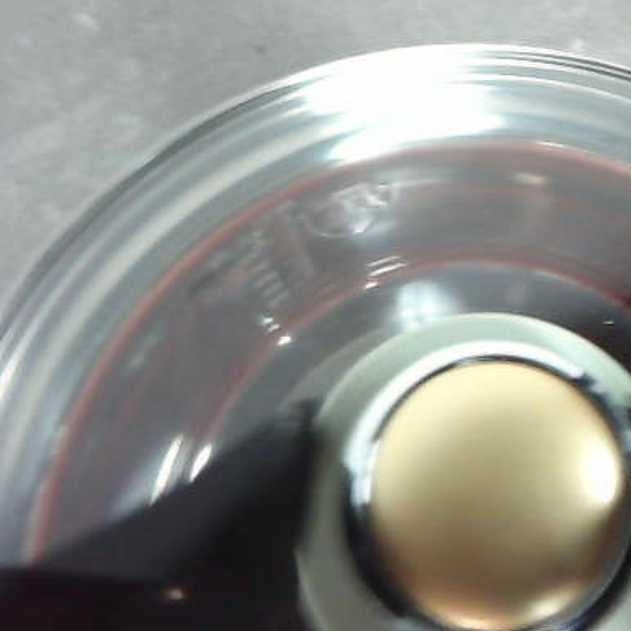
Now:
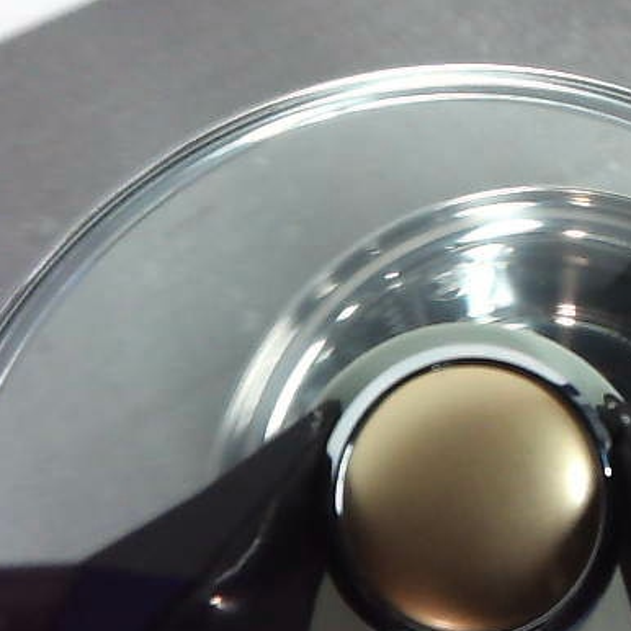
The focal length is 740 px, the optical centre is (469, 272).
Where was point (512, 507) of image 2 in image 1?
moved
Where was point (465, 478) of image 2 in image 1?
moved
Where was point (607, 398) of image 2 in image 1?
moved
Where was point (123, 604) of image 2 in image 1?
on the gripper
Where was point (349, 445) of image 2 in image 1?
moved
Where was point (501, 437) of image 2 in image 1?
moved
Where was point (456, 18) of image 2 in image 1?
out of view
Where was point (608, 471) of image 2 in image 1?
on the gripper
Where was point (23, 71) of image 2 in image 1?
out of view
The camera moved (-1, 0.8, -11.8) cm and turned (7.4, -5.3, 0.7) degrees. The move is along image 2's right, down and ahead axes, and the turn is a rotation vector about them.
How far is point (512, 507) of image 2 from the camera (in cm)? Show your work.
In image 1: it moved, so can't triangulate
Depth ≈ 10.5 cm
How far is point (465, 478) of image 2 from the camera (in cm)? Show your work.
In image 1: it moved, so can't triangulate
Depth ≈ 10.6 cm
